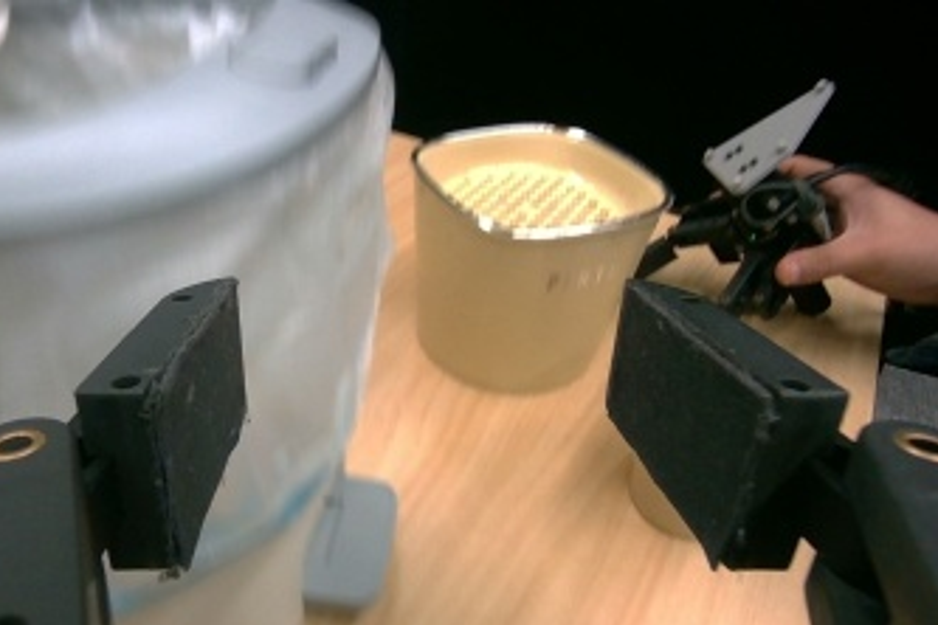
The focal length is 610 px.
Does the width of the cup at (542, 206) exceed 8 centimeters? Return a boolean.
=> true
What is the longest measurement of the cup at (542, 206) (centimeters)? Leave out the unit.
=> 19.0
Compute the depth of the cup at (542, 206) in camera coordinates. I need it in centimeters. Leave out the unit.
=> 40.5
